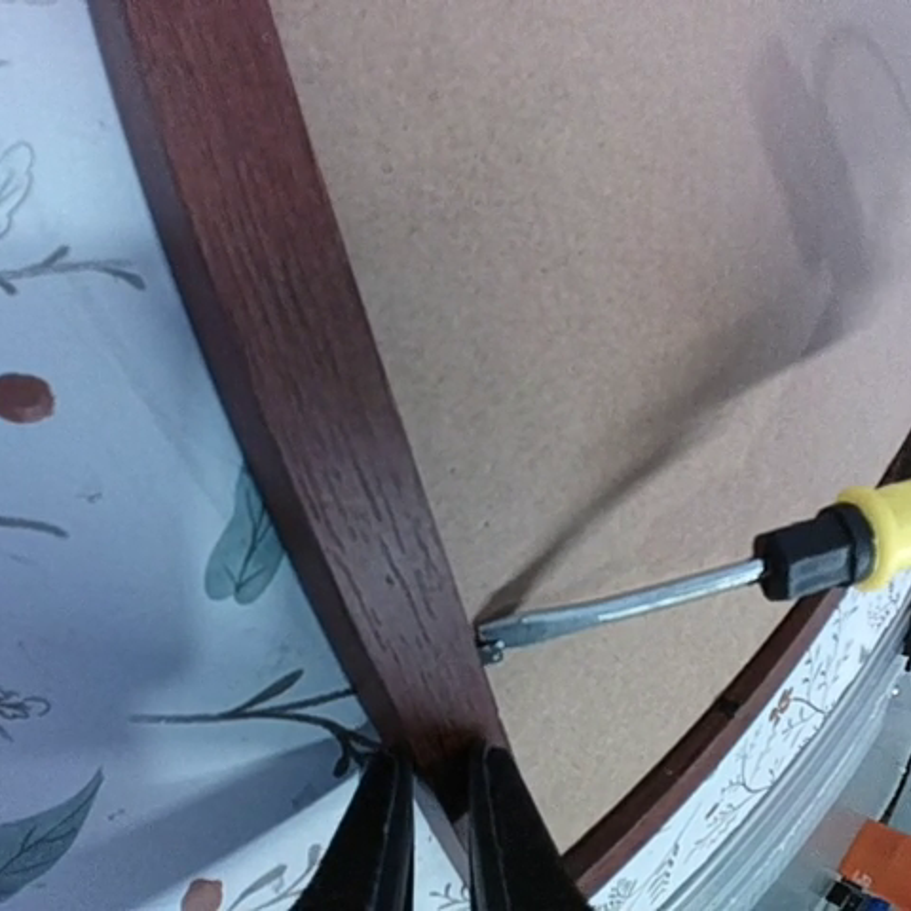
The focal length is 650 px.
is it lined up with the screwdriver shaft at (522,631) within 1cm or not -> no
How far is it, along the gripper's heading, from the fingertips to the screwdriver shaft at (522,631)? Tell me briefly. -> Something like 1.4cm.
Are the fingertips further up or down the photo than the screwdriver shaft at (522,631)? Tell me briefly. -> In the photo, the fingertips appear further down.
